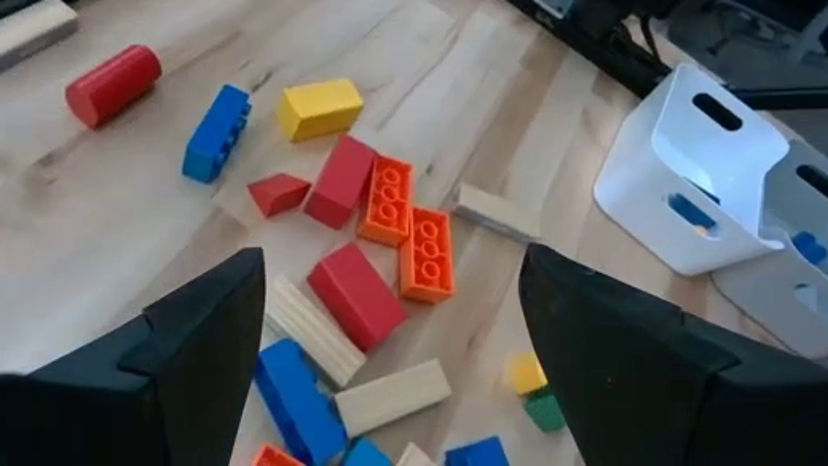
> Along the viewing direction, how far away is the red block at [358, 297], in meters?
0.318 meters
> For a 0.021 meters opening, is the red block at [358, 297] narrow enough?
no
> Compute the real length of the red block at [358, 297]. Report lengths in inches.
2.4 inches
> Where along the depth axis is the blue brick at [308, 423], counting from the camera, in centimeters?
26.8 centimeters
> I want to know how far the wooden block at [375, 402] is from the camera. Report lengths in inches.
11.9 inches
